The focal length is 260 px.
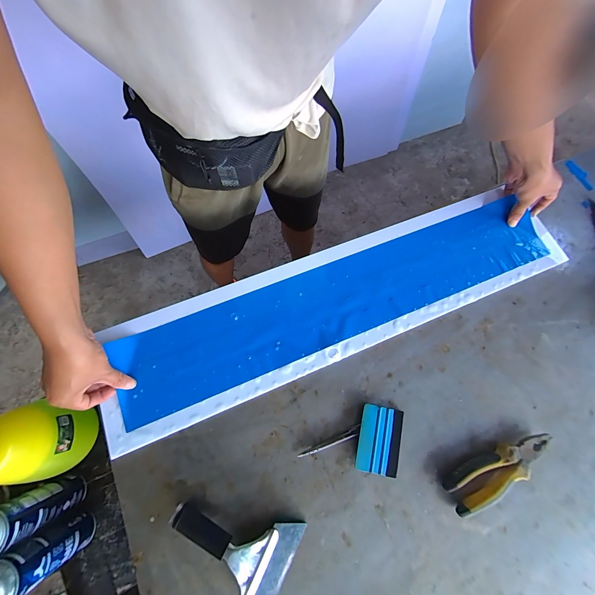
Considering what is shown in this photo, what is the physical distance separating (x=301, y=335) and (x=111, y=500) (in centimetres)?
50.9

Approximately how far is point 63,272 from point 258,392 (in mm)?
308

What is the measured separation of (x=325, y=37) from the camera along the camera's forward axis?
26.7 cm

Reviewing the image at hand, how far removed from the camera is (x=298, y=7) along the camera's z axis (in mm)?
229

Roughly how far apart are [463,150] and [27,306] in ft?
6.432

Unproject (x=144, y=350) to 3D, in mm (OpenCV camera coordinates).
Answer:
(-258, 90, 444)

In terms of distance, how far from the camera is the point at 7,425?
1.344 feet

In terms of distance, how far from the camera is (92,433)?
529 mm

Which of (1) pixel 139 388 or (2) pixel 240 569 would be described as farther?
(1) pixel 139 388

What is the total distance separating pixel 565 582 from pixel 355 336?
0.459 metres

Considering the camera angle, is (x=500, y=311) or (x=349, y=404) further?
(x=500, y=311)

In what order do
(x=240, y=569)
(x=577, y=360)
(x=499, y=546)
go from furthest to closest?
(x=577, y=360) → (x=499, y=546) → (x=240, y=569)

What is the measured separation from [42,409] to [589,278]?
1040 millimetres

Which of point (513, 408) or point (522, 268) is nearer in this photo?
point (513, 408)

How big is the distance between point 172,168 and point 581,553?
0.894 m

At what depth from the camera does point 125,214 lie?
120.0cm

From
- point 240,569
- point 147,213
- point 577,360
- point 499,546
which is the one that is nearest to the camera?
point 240,569

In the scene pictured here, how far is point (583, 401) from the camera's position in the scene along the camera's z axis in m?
0.462

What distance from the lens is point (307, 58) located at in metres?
0.290

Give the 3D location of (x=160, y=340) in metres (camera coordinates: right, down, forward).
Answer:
(-0.235, 0.073, 0.452)

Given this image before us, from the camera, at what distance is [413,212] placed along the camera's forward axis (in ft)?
4.542

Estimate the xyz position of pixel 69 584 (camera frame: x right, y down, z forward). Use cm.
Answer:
(-41.1, 51.9, 47.6)

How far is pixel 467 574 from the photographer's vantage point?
37.7cm
